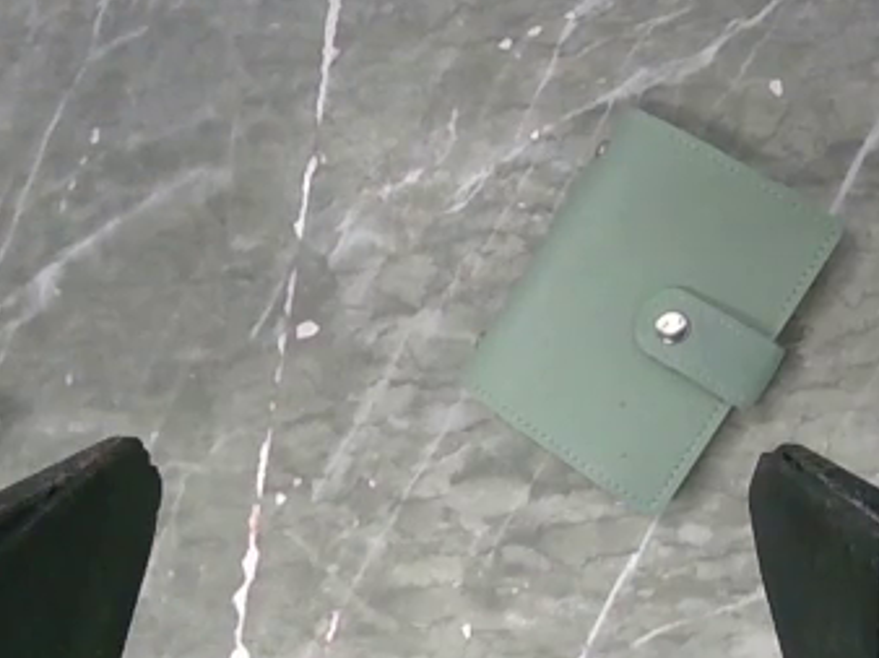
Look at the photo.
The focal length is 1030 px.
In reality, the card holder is 8.3cm wide.
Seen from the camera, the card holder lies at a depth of 31.3cm.
